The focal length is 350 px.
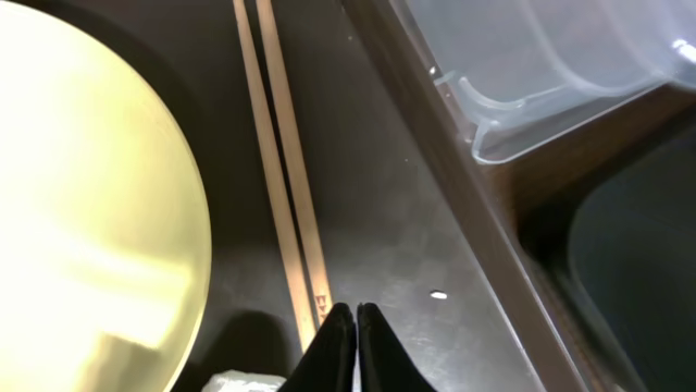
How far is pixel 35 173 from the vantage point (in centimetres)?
13.7

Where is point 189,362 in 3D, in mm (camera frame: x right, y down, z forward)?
(-66, 68, 144)

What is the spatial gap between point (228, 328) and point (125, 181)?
72mm

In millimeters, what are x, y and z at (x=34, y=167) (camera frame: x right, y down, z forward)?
(-124, -11, 137)

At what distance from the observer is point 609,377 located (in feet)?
0.502

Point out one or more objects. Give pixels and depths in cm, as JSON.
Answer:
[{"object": "chopsticks", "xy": [285, 196], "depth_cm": 14.8}, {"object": "yellow plate", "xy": [88, 218], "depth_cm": 13.8}, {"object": "brown serving tray", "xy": [413, 250], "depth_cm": 15.1}]

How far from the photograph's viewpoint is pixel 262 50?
14.8 cm

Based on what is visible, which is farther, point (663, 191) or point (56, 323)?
point (663, 191)

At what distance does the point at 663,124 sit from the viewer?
16.2cm

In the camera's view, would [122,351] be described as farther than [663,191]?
No

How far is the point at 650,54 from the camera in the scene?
15.9 centimetres

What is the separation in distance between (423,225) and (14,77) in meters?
0.171

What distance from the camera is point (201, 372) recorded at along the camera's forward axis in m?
0.145

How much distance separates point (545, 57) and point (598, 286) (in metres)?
0.104

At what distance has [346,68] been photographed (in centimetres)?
15.0

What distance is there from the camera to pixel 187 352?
128 millimetres

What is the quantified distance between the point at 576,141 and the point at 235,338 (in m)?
0.173
